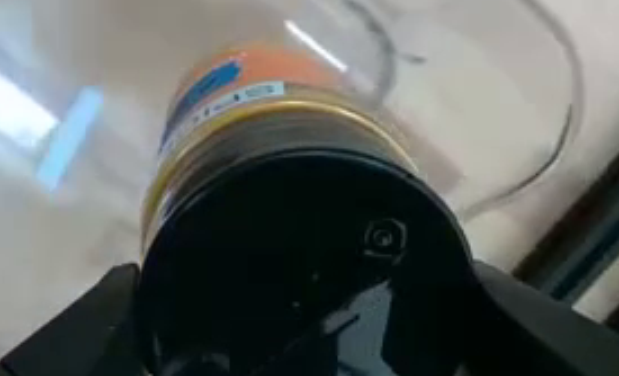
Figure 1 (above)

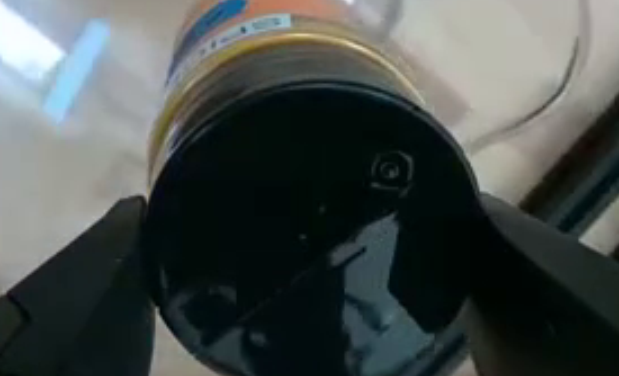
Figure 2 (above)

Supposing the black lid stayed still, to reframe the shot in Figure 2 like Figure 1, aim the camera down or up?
up

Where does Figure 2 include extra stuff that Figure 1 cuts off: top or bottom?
bottom

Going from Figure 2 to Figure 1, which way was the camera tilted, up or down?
up

